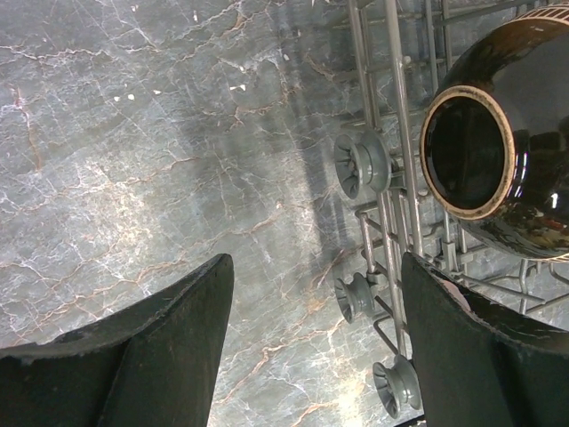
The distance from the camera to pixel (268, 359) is twenty-seven centimetres.
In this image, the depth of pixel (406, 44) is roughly twenty-four centimetres.
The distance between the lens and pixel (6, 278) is twenty-three centimetres.
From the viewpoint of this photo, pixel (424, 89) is twenty-five centimetres away.
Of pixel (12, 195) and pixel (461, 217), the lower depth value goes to pixel (461, 217).
